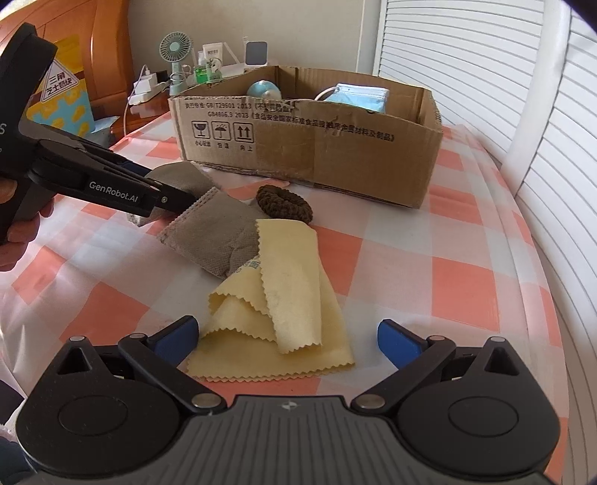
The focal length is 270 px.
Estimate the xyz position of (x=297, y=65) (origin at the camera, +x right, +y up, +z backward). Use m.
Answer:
(0.031, 0.699, -0.852)

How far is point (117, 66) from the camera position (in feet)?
1.932

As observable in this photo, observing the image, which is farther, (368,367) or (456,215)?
(456,215)

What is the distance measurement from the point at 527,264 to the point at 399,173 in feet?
0.488

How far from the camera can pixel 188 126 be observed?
24.5 centimetres

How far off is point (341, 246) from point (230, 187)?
4.69 inches

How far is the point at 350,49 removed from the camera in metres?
0.802

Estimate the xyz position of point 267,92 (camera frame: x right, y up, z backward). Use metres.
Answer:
(-0.028, 0.212, -0.317)

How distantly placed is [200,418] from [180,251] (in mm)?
144

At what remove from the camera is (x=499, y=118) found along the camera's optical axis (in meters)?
0.338

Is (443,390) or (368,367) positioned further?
(368,367)

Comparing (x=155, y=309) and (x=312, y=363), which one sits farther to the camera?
(x=155, y=309)

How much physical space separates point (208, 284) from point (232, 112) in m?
0.152

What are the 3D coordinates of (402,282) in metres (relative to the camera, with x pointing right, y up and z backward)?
(0.077, -0.018, -0.178)

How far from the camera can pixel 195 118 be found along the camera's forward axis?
9.28 inches

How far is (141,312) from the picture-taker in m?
0.157

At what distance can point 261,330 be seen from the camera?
14.1 cm

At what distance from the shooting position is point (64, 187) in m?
0.107

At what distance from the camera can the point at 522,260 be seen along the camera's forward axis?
0.187 meters

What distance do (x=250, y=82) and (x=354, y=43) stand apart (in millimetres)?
748

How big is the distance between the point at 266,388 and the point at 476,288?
0.159 metres

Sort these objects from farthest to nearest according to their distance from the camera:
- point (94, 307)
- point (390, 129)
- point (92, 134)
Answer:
point (92, 134) > point (390, 129) > point (94, 307)

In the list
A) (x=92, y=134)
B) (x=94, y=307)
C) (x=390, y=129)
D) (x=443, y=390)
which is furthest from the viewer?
(x=92, y=134)
